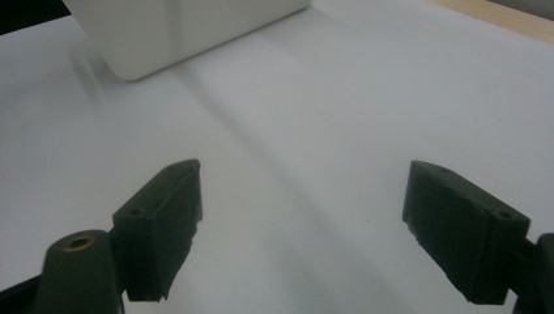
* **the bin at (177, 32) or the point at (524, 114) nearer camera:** the point at (524, 114)
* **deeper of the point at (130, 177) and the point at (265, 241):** the point at (130, 177)
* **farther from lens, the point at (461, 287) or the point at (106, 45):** the point at (106, 45)
